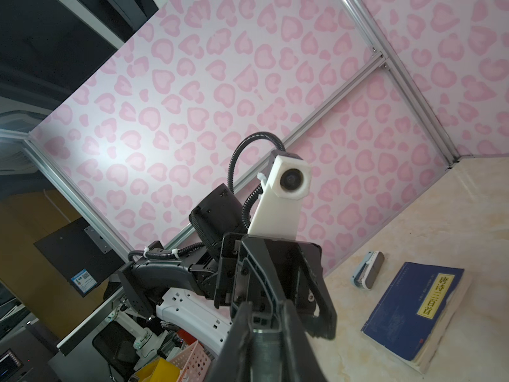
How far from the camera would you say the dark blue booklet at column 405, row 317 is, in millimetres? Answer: 398 mm or so.
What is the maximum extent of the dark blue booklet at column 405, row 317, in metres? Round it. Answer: 0.18 m end to end.
